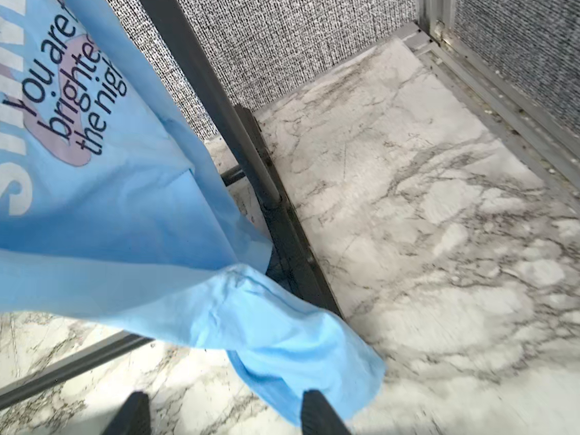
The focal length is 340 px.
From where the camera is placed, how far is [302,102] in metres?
0.55

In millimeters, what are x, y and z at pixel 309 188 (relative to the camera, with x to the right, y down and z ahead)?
(22, -36, 462)

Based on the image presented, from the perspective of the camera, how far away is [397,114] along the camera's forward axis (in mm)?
481

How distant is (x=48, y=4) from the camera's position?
0.659 feet

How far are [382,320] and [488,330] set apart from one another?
8.4 cm

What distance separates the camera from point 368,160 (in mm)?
457

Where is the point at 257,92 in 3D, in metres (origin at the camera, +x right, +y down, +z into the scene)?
(-0.051, -0.172, 0.508)

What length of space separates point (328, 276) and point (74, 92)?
0.30 meters

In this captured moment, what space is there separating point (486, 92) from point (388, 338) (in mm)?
310

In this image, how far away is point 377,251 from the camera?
0.40 metres

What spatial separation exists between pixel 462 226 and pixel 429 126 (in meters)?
0.13

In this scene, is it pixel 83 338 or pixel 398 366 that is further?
pixel 83 338

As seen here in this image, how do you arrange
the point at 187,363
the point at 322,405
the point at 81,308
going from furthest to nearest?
the point at 187,363 → the point at 81,308 → the point at 322,405

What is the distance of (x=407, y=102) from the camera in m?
0.48

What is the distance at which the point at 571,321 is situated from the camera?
1.060 ft

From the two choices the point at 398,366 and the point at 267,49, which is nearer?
the point at 398,366

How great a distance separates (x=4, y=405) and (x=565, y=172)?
0.72 m

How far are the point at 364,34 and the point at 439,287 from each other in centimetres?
32.1

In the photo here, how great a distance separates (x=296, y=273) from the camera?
1.201 ft

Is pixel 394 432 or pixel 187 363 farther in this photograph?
pixel 187 363

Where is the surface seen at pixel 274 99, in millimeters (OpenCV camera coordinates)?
(-28, -167, 522)

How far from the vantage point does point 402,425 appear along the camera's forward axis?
314 millimetres

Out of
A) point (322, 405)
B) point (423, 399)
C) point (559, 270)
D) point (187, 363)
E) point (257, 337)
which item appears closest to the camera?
point (322, 405)
